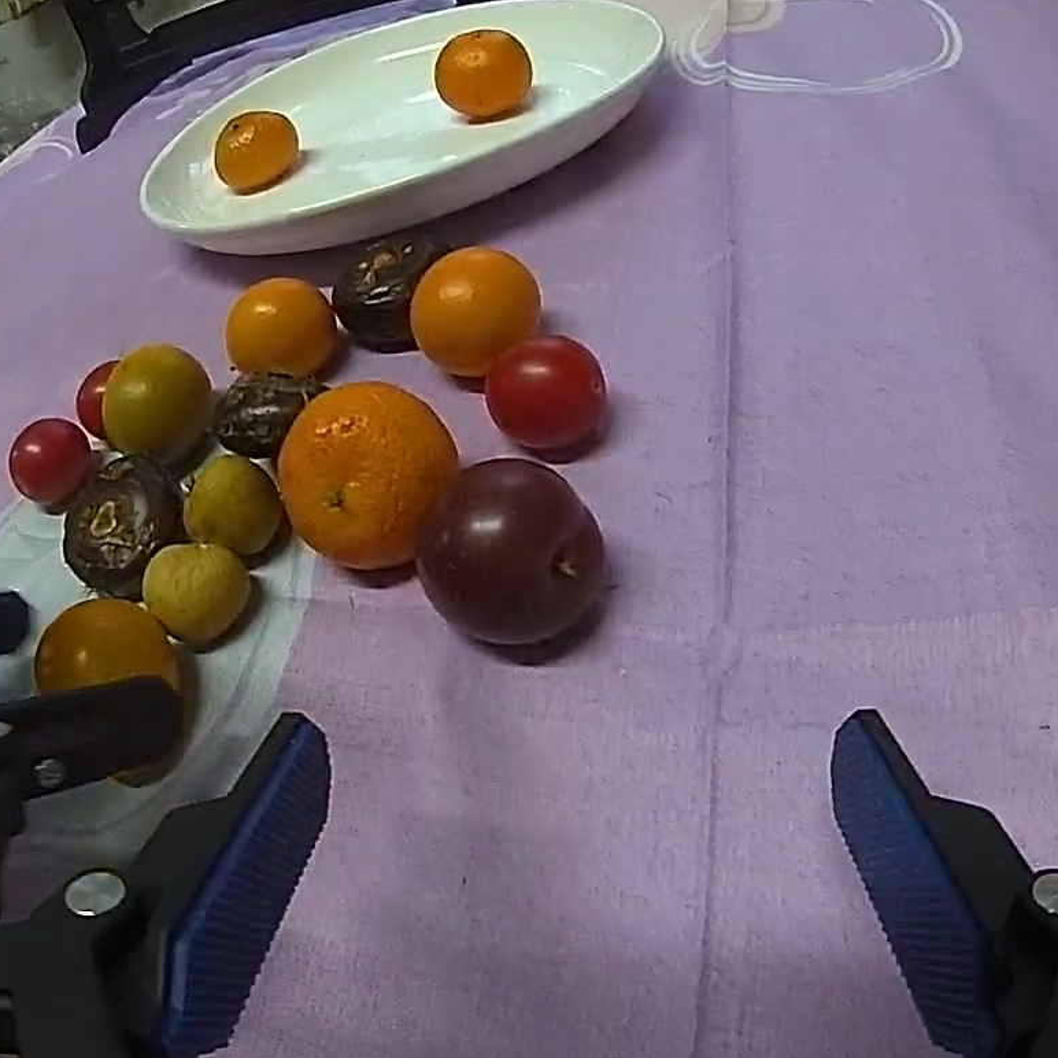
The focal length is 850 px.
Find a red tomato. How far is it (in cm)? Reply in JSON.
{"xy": [544, 384], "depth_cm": 20.6}
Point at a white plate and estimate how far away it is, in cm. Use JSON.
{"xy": [391, 155], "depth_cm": 36.0}
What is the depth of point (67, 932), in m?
0.064
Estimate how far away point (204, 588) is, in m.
0.189
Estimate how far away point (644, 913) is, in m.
0.137
